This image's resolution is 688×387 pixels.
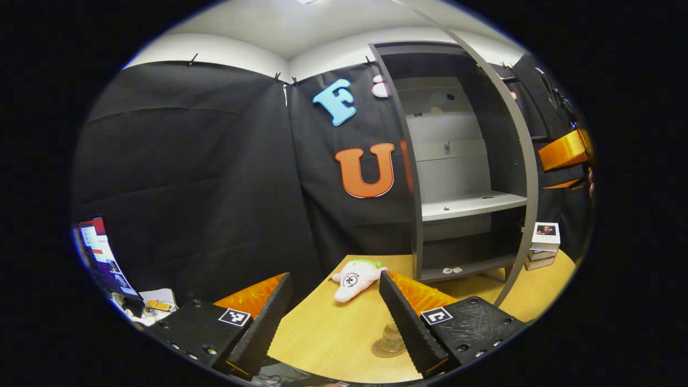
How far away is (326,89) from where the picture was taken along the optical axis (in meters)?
0.893

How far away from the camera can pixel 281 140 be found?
86.5 centimetres

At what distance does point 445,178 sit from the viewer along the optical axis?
0.580 metres

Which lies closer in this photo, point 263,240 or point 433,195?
point 433,195

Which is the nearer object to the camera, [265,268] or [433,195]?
[433,195]

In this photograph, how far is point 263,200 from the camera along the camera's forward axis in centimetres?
75.5

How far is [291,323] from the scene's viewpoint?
375 millimetres

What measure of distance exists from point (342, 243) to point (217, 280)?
2.256 ft

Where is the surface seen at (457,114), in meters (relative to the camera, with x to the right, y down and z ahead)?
(0.459, -0.365, 0.534)

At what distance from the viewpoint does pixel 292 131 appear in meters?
0.959

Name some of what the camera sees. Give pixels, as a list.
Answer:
- brown patterned coaster (380, 351)

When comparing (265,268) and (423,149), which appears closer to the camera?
(423,149)

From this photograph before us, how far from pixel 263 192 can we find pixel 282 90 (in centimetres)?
74.6

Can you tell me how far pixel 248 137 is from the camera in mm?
709

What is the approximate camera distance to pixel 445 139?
564 millimetres

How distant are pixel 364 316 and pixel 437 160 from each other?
64.6cm

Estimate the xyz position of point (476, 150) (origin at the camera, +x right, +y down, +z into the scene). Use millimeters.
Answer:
(515, -191, 522)

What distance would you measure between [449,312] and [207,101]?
98.2 centimetres
